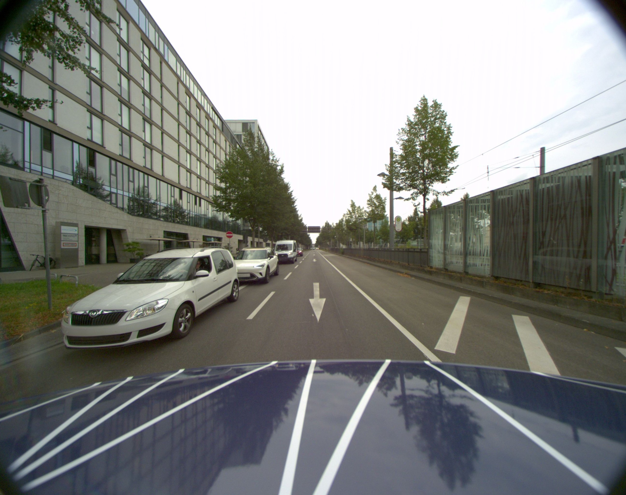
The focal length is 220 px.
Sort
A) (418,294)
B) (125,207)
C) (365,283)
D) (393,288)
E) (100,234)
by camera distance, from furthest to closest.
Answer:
(125,207), (100,234), (365,283), (393,288), (418,294)

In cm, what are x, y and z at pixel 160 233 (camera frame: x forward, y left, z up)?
(2694, 1890, 204)

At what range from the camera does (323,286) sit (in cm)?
935

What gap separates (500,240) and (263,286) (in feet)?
27.9

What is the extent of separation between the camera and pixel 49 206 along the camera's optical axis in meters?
15.7

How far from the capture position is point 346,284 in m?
9.76

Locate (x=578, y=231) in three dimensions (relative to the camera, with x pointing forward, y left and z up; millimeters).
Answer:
(4505, -5424, 385)

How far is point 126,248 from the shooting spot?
74.0 ft

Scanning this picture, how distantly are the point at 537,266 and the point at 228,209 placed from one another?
864 inches

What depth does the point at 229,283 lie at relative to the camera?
239 inches

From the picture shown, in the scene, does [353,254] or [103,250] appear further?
[353,254]

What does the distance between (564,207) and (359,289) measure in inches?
229

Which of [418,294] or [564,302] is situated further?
[418,294]

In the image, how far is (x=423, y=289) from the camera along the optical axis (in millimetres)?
8213

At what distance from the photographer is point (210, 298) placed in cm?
507

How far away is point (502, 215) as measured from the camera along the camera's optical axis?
6280 mm

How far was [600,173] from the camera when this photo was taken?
409 cm

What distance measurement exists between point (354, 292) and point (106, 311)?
6.50 metres

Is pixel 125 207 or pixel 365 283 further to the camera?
pixel 125 207

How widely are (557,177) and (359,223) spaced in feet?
85.0

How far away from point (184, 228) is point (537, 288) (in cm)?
3629

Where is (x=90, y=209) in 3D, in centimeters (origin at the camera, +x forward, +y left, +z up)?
(1860, 1892, 340)

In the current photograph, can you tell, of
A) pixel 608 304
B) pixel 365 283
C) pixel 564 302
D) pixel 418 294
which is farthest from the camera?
pixel 365 283
